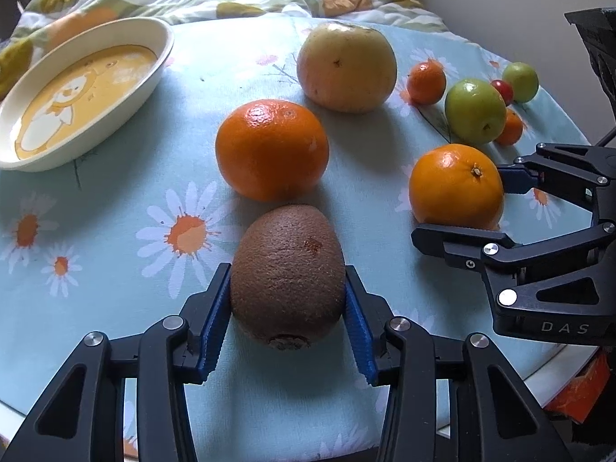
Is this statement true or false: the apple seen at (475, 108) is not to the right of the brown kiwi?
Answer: false
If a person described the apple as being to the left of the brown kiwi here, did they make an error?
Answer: yes
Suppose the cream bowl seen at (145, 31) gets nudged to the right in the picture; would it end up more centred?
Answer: yes
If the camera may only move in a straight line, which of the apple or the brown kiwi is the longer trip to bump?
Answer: the apple
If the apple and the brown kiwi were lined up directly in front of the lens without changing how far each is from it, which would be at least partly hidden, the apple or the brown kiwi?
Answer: the apple
